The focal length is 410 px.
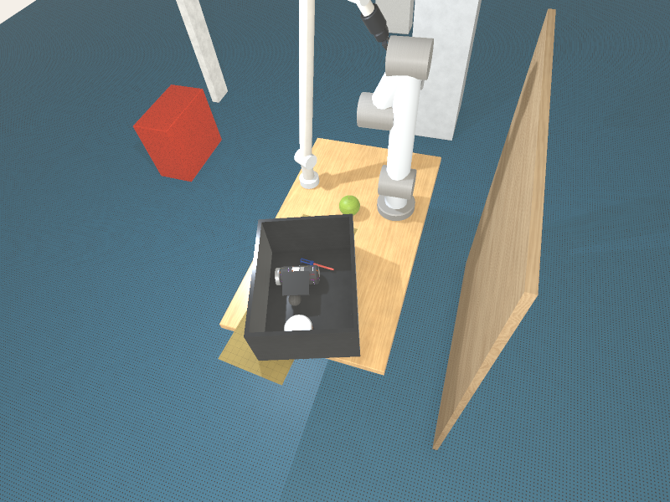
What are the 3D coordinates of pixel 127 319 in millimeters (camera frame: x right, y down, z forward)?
(-1072, 353, 2139)

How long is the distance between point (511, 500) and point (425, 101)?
2.13 m

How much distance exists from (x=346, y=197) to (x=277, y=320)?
1.651 feet

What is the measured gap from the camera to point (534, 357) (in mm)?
1860

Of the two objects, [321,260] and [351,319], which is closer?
[351,319]

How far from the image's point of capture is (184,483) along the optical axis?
1.67 meters

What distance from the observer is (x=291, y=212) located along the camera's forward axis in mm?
1546

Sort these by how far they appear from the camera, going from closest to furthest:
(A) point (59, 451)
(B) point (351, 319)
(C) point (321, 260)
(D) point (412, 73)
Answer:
(D) point (412, 73) < (B) point (351, 319) < (C) point (321, 260) < (A) point (59, 451)

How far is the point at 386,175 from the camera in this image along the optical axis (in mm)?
1376

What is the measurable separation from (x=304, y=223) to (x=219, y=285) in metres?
1.07

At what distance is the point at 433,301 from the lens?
206.2 centimetres

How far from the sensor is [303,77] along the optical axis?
4.227 feet

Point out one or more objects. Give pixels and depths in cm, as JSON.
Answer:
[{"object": "tile", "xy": [296, 283], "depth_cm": 128.4}]

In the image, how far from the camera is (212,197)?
102.65 inches

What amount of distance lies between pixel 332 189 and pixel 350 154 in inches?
8.17

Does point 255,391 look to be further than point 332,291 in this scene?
Yes

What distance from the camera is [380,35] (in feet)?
4.74

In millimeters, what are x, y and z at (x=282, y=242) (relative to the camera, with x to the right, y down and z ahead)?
(-176, -30, 1392)
